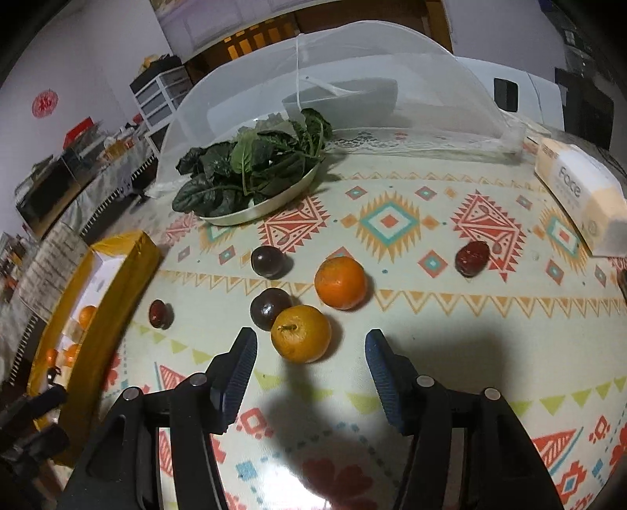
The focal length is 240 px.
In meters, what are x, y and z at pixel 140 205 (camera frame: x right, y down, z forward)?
(-0.404, -0.156, 0.456)

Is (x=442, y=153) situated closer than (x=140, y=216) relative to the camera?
Yes

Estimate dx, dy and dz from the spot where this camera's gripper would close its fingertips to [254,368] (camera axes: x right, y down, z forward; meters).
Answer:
(-0.037, 0.026, 0.015)

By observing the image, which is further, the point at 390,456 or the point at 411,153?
the point at 411,153

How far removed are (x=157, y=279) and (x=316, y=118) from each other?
0.851ft

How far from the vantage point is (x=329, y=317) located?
154 mm

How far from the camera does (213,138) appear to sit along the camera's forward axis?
0.424m

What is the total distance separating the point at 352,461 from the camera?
0.309 feet

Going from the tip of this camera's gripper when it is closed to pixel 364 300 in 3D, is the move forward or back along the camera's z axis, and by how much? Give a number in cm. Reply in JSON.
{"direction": "forward", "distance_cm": 2.5}

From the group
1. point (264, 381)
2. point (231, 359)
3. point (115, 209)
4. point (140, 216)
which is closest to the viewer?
point (231, 359)

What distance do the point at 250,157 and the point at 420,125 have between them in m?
0.208

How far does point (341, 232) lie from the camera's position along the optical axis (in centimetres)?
20.0

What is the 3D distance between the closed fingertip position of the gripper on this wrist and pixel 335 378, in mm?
28

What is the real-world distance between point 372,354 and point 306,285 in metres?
0.084

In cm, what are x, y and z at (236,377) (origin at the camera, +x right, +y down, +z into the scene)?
(-2.7, 4.0, 8.1)

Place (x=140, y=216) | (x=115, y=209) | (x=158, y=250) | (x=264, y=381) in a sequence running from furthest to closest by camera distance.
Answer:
(x=115, y=209)
(x=140, y=216)
(x=158, y=250)
(x=264, y=381)

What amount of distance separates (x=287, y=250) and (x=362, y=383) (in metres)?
0.125

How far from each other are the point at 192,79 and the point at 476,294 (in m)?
1.756

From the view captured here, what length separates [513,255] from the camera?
0.447 feet

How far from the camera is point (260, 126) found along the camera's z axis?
0.429 meters

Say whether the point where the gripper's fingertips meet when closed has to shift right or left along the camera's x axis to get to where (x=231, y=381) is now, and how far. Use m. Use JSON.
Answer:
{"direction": "left", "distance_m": 0.029}

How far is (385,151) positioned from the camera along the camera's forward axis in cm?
26.5

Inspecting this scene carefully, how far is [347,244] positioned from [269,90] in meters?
0.381

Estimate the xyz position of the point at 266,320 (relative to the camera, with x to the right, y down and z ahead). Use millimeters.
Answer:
(-27, 31, 145)

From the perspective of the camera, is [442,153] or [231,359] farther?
[442,153]

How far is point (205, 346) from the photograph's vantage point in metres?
0.164

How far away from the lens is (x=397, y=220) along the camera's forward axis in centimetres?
19.1
